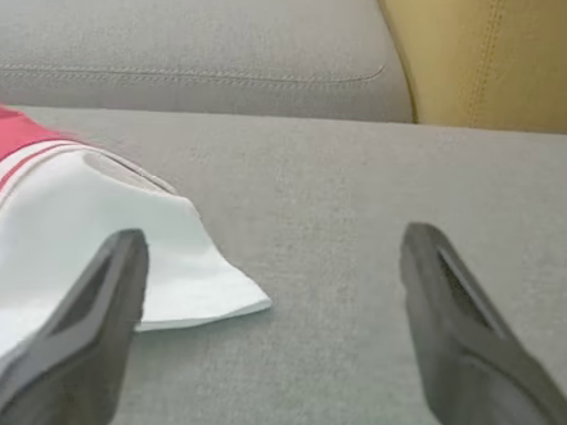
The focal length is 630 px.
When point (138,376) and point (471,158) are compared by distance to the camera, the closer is point (138,376).
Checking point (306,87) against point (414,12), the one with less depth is point (306,87).
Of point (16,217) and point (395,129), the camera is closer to point (16,217).
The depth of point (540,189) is 34 cm.
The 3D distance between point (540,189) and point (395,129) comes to 10 cm.
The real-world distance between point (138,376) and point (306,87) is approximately 41 cm.
